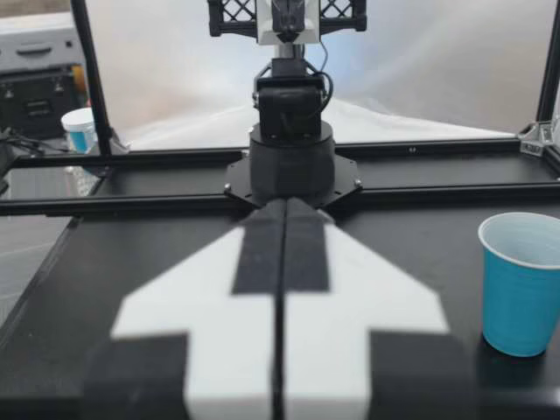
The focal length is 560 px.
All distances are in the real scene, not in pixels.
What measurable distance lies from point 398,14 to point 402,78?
0.11 metres

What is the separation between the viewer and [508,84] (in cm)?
96.4

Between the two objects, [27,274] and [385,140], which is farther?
[385,140]

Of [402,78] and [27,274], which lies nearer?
[27,274]

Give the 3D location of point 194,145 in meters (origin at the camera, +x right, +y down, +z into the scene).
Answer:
(-0.149, -0.131, 1.008)

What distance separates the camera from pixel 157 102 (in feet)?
3.24

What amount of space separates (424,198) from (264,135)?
0.25m

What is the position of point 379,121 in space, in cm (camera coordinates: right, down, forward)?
(19.0, -18.1, 103.8)

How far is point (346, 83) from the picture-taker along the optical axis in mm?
1021

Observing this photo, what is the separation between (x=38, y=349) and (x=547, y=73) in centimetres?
84.3

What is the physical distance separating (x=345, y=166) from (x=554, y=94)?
37.3 centimetres

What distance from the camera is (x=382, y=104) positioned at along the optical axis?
1.03 m

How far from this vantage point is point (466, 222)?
2.489 ft

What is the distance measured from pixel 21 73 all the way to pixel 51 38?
26.0 cm

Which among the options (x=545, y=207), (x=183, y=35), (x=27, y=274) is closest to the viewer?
(x=27, y=274)

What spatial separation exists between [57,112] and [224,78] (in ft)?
8.33

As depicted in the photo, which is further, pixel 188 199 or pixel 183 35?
pixel 183 35

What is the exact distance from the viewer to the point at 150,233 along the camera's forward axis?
75.4cm

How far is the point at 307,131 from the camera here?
2.471 feet

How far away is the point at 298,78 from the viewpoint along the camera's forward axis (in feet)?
2.30

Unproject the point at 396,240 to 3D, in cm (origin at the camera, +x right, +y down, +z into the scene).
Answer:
(15.5, 2.9, 72.4)

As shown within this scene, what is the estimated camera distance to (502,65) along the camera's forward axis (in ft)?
3.12

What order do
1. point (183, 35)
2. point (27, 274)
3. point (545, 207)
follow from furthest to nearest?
point (183, 35) > point (545, 207) > point (27, 274)
